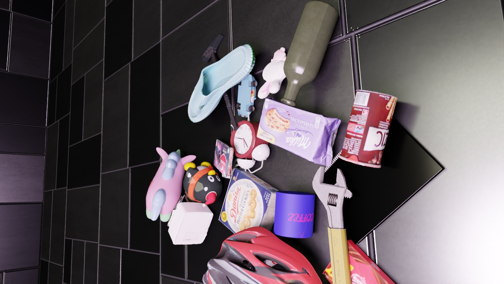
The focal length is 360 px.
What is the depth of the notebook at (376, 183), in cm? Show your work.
Opposite edges: (347, 237), (437, 161)
True size ≈ 21.5 cm
Size in pixels = √((437 - 347)² + (237 - 161)²) = 118 px
Distance from the camera = focal length × true size / size in pixels = 360 × 21.5 / 118 = 65.6 cm
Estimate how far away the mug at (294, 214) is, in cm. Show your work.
Opposite edges: (294, 191), (294, 238)
True size ≈ 9.7 cm
Size in pixels = 238 - 191 = 47 px
Distance from the camera = focal length × true size / size in pixels = 360 × 9.7 / 47 = 74.3 cm
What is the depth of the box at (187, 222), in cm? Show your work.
Opposite edges: (168, 222), (211, 222)
True size ≈ 12.1 cm
Size in pixels = 211 - 168 = 43 px
Distance from the camera = focal length × true size / size in pixels = 360 × 12.1 / 43 = 101.3 cm
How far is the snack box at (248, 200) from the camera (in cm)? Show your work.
Opposite edges: (250, 173), (233, 232)
True size ≈ 14.8 cm
Size in pixels = √((250 - 233)² + (232 - 173)²) = 61 px
Distance from the camera = focal length × true size / size in pixels = 360 × 14.8 / 61 = 87.3 cm
